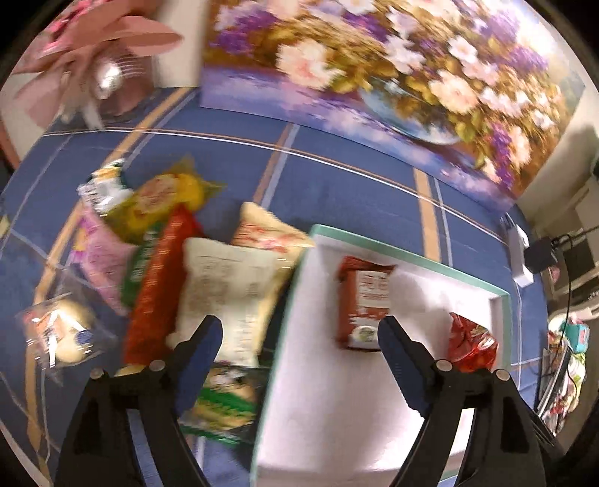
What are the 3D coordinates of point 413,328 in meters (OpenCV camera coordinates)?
(0.112, 0.070, 0.195)

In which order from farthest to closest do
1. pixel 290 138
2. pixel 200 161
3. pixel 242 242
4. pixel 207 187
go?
pixel 290 138 > pixel 200 161 > pixel 207 187 > pixel 242 242

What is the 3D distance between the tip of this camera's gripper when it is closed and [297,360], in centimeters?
5.9

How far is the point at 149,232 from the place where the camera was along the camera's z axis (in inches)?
5.99

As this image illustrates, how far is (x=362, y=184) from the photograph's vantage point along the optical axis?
0.857 ft

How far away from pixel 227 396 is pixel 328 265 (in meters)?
0.14

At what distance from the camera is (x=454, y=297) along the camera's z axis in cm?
22.0

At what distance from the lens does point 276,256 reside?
155 millimetres

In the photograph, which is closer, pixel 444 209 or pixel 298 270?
pixel 298 270

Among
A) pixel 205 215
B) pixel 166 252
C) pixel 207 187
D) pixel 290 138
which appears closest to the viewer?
pixel 166 252

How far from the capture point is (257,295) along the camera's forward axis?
0.14 metres

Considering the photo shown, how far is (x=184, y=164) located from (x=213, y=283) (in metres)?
0.12

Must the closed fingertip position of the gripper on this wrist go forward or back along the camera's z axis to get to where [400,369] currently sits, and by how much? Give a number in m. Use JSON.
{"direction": "back", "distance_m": 0.051}

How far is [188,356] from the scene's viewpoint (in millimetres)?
73

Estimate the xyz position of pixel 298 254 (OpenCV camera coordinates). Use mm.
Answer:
(0, -2, 173)

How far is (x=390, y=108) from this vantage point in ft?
0.80

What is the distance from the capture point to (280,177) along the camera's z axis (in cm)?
24.2

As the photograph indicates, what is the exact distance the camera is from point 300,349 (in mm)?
171

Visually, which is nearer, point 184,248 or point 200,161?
point 184,248

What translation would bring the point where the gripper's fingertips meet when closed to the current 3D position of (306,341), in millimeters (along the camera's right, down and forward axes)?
(7, 33, 44)

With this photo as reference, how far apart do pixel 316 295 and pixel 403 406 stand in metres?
0.14

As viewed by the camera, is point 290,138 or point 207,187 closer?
point 207,187

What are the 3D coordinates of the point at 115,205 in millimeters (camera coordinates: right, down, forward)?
(-184, -52, 173)

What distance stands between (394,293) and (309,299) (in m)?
0.09

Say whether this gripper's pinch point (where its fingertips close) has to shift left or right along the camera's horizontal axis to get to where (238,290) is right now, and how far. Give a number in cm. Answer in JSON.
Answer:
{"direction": "left", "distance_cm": 3.6}

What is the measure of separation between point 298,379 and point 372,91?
0.33 meters

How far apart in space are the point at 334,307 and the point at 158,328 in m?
0.14
